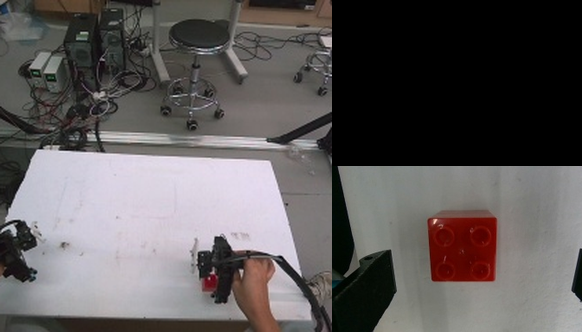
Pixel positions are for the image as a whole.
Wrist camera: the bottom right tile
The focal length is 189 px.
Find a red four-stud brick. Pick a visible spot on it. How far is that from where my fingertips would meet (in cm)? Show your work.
Where the fingertips would meet: at (478, 259), depth ≈ 11.2 cm
Red four-stud brick: at (462, 246), depth ≈ 8.6 cm
Ahead = object depth - fingertip depth = 8.6 - 11.2 = -2.6 cm
Right of the fingertips ≈ -0.9 cm
Down from the fingertips ≈ -0.7 cm
Total distance = sqrt(ahead^2 + right^2 + down^2) = sqrt((-2.6)^2 + (-0.9)^2 + (-0.7)^2) = 2.8 cm
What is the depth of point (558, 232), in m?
0.126
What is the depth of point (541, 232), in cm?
12.5
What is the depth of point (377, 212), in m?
0.121
